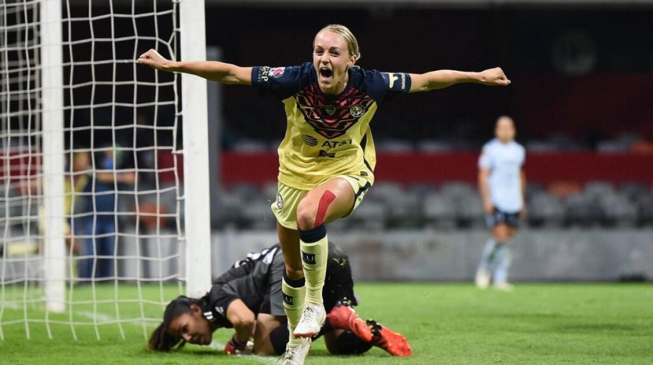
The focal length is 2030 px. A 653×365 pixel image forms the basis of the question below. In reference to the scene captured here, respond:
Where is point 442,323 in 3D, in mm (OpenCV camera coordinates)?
(980, 1188, 17125)

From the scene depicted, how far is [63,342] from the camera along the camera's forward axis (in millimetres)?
14828

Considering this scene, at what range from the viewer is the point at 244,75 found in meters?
11.3

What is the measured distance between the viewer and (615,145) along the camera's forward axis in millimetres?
38031

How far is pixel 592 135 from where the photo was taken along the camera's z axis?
39406 millimetres

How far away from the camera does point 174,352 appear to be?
530 inches

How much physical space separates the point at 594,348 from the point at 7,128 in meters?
6.32

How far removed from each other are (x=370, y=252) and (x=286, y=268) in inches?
729

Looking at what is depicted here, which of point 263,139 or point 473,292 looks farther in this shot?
point 263,139

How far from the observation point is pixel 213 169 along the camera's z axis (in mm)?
27281

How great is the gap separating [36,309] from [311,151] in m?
8.47

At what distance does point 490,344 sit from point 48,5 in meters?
5.66

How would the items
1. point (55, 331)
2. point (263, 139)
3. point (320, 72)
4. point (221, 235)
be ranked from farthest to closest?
point (263, 139)
point (221, 235)
point (55, 331)
point (320, 72)

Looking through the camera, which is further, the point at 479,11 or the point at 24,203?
the point at 479,11

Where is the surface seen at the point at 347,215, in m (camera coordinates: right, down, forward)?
(0.12, 0.19, 11.59)

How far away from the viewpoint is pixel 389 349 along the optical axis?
1277 cm

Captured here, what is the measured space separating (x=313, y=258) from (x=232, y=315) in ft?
5.91

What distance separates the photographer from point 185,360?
12.5 m

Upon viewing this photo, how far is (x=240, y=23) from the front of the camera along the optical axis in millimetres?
40531

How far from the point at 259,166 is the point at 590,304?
14839mm

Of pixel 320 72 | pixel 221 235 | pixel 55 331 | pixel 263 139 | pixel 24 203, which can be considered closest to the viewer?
pixel 320 72

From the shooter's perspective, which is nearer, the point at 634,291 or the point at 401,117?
the point at 634,291

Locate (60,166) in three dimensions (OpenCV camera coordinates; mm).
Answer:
(-2376, -141, 18156)
